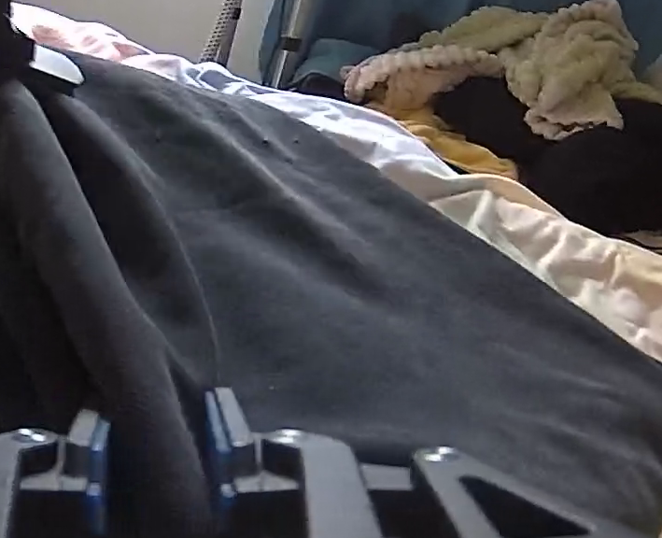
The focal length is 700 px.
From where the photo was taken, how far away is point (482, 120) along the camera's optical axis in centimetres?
122.7

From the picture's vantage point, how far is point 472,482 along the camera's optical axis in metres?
0.087

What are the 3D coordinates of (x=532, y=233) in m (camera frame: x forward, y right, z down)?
(0.533, 0.160, -0.026)

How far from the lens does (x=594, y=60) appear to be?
1.170 m

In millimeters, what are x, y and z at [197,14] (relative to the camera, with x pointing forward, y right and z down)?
(1600, -308, -622)

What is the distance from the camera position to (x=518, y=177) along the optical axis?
1159 millimetres

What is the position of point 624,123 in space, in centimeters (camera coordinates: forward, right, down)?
(113.0, 52.6, -24.1)

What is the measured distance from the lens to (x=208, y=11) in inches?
62.67

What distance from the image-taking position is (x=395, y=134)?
1.854ft

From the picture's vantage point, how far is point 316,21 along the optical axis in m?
1.477

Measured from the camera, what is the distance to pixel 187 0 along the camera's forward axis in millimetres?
1593

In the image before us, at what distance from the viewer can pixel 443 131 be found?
4.078 ft
